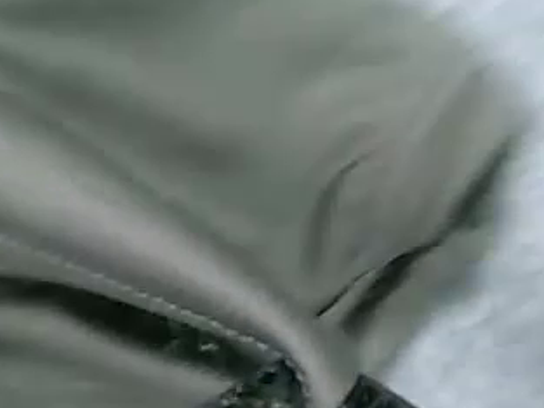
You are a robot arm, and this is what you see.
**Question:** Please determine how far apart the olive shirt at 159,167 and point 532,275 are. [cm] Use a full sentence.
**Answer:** The direct distance between the olive shirt at 159,167 and point 532,275 works out to 12.2 centimetres.

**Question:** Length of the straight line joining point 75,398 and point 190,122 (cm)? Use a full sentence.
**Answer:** The direct distance between point 75,398 and point 190,122 works out to 8.3 centimetres.

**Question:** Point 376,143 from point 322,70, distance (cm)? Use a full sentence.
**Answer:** Point 376,143 and point 322,70 are 2.6 centimetres apart.

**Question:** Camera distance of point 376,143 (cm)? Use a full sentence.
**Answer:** Seen from the camera, point 376,143 lies at a depth of 23.4 centimetres.

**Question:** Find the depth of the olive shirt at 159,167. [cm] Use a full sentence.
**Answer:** The depth of the olive shirt at 159,167 is 23.0 centimetres.

